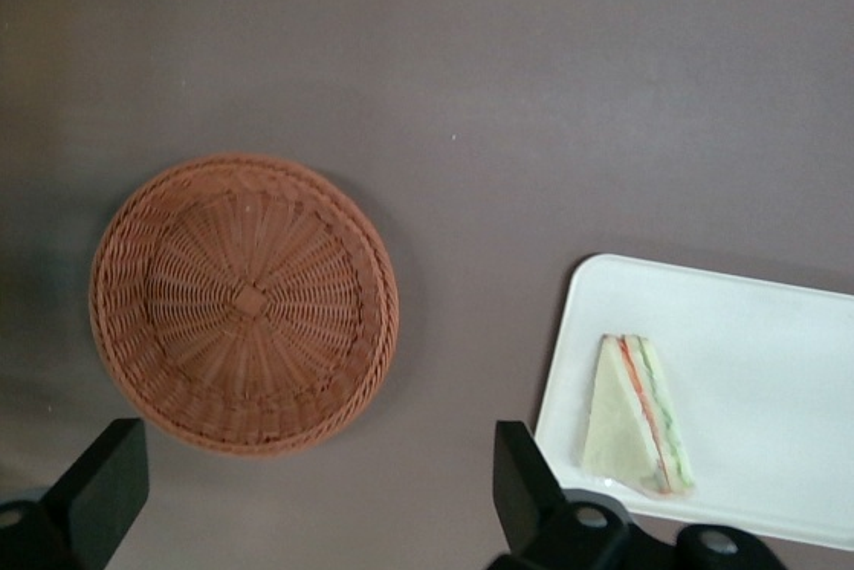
estimated depth of the tray @ 756,353 (inches) ... 23
the basket @ 245,300 → the tray @ 756,353 length (inches) ... 20
the basket @ 245,300 physical width (inches) ... 11
the basket @ 245,300 camera range (inches) ... 23
